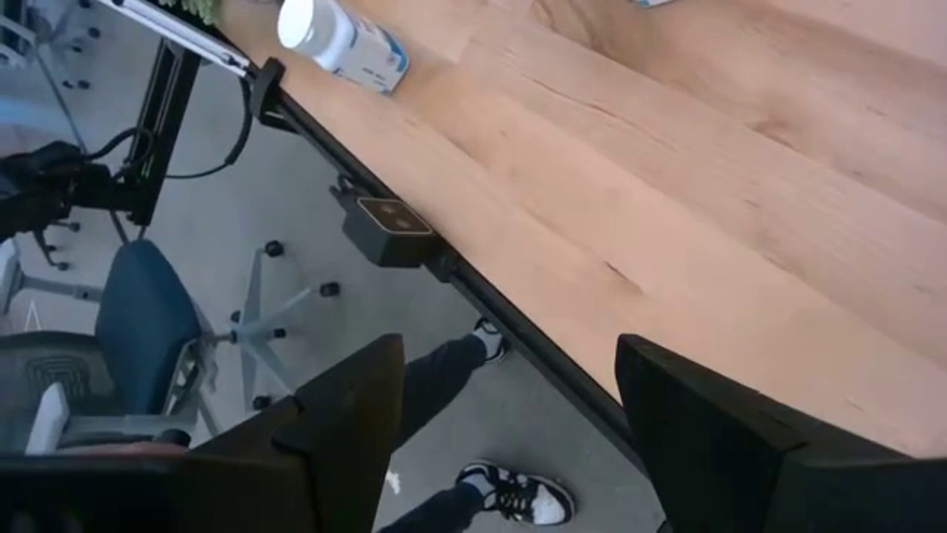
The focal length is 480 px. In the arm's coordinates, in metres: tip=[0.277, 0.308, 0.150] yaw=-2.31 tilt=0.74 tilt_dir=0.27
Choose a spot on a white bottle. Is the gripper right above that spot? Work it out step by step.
White bottle: at (352, 49)
Where the gripper would land: (695, 308)
Error right in the image: about -0.205 m
Error up in the image: about 0.170 m
Image right, in the arm's axes = (cos(yaw), sin(yaw)) = (cos(-2.31), sin(-2.31)) = (-0.674, -0.739)
Image up, in the arm's axes = (-sin(yaw), cos(yaw)) = (0.739, -0.674)
Move = error right * image right + error up * image up = -0.205 * (-0.674, -0.739) + 0.170 * (0.739, -0.674) = (0.264, 0.037) m
Target = tip + move = (0.277, 0.308) + (0.264, 0.037) = (0.541, 0.345) m
Length of the move = sqrt(0.264^2 + 0.037^2) = 0.267 m
Lined up (within 0.02 m)? 0.267 >= 0.02, so no
